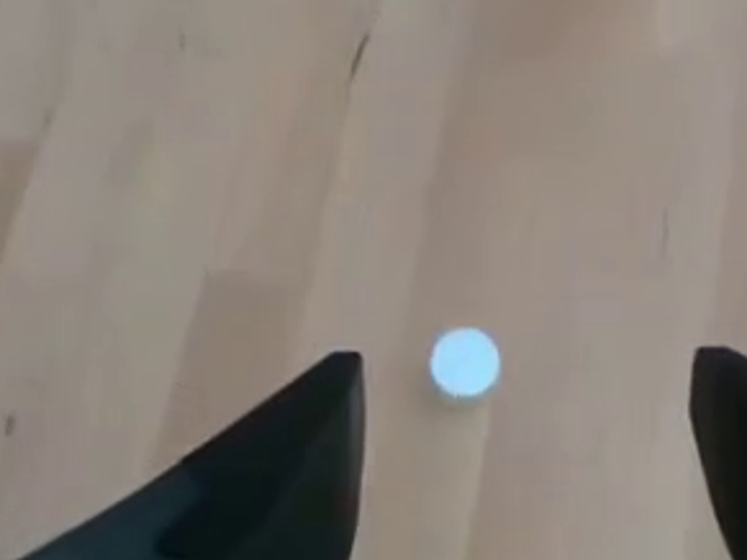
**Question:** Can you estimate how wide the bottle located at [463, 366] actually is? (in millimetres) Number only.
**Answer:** 28

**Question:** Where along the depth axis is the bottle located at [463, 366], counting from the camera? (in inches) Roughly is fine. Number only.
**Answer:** 13

